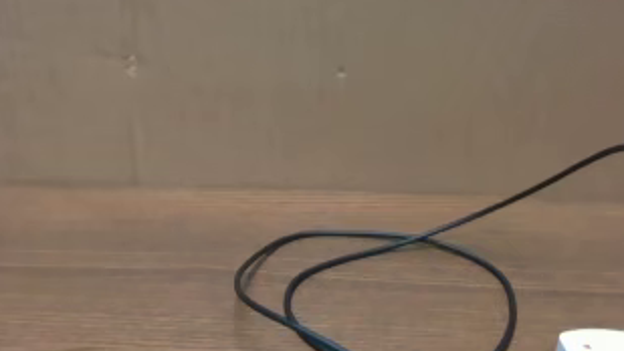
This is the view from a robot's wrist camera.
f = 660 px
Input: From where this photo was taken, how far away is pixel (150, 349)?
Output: 40.1 cm
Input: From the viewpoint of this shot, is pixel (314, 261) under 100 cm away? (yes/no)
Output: yes
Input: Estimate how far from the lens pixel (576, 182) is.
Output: 62.9 cm
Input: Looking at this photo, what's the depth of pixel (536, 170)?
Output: 62.7 cm
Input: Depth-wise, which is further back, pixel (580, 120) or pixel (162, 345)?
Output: pixel (580, 120)
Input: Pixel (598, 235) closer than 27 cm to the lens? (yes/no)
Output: no
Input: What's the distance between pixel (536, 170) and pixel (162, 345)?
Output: 39.4 cm
